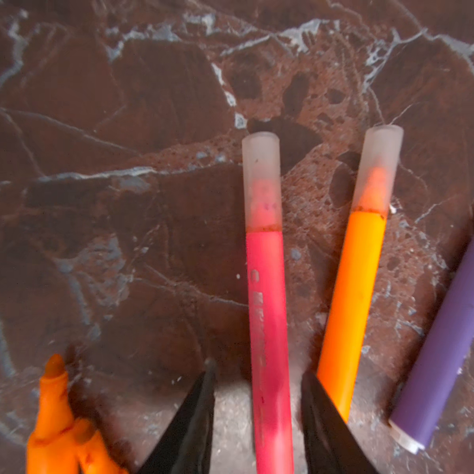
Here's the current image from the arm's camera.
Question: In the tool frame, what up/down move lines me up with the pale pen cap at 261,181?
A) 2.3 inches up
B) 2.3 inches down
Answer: A)

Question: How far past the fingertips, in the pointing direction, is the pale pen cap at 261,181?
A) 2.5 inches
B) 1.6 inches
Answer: B)

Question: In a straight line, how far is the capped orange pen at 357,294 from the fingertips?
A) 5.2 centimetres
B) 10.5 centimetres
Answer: A)

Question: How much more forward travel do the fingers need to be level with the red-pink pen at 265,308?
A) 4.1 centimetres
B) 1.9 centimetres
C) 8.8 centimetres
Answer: B)

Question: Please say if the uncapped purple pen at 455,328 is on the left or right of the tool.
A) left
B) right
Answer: B)

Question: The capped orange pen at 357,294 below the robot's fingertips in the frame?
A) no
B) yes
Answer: A)

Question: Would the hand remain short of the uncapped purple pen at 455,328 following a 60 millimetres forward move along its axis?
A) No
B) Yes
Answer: A)

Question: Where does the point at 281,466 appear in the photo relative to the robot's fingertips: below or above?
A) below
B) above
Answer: A)

